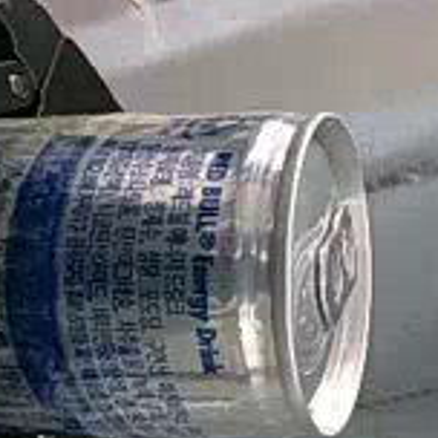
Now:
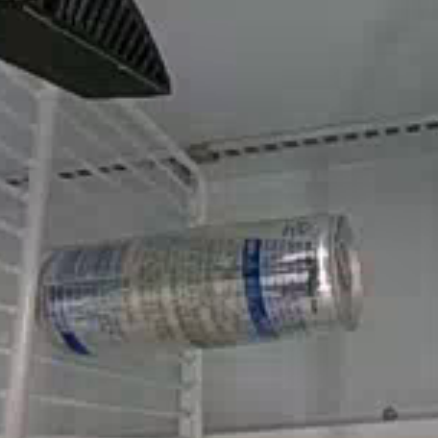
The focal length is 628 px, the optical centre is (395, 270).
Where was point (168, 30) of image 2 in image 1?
hidden
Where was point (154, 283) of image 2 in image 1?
out of view
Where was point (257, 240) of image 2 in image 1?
out of view
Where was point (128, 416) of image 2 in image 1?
out of view
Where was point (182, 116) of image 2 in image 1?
hidden
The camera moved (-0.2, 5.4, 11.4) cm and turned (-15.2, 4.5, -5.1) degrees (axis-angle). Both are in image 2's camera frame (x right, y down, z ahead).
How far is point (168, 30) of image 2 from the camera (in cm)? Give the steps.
Same point in image 1: hidden, so can't triangulate
Depth ≈ 31.5 cm
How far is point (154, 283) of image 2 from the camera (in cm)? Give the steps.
Same point in image 1: out of view, so can't triangulate
Depth ≈ 25.7 cm
